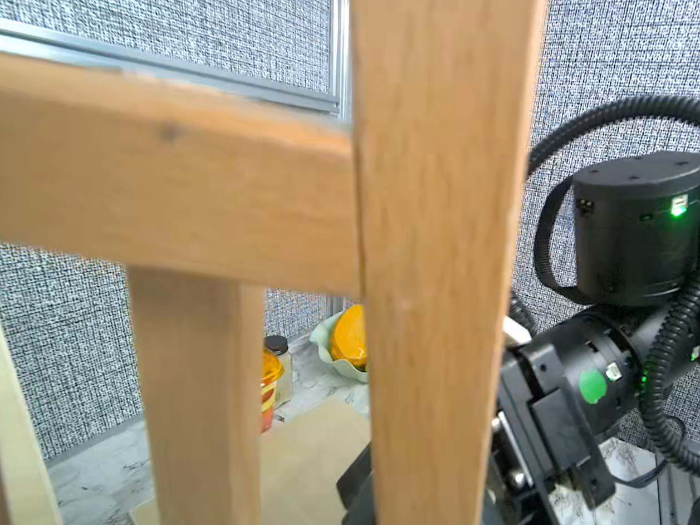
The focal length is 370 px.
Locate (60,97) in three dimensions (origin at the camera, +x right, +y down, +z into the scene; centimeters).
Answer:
(-3.2, -1.8, 5.1)

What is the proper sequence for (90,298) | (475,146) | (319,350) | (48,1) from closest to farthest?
1. (475,146)
2. (48,1)
3. (90,298)
4. (319,350)

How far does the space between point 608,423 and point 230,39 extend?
27.22 inches

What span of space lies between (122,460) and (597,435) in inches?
22.52

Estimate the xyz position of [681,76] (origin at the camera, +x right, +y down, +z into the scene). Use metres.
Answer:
(0.453, -0.240, 0.449)

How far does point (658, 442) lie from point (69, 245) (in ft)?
0.745

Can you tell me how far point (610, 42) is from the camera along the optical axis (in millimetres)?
496

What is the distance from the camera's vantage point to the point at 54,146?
5.3 centimetres

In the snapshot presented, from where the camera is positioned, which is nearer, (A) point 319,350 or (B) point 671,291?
(B) point 671,291

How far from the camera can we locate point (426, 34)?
0.039 m

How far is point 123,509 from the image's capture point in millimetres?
462

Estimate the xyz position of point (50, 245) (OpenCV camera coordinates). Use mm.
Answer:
(-40, -2, 59)

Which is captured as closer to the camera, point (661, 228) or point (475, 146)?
point (475, 146)

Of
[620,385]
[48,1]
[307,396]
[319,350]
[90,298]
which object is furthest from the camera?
[319,350]

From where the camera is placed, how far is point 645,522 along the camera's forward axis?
404 millimetres

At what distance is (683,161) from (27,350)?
68.7 cm

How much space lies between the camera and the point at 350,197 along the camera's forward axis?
4.7 cm

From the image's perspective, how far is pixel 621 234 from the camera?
147 millimetres

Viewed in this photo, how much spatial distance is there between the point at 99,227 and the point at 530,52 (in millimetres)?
57

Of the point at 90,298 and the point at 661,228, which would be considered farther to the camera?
the point at 90,298

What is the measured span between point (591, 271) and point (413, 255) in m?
0.158

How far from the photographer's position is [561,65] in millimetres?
543

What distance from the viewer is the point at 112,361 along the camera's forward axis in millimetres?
613
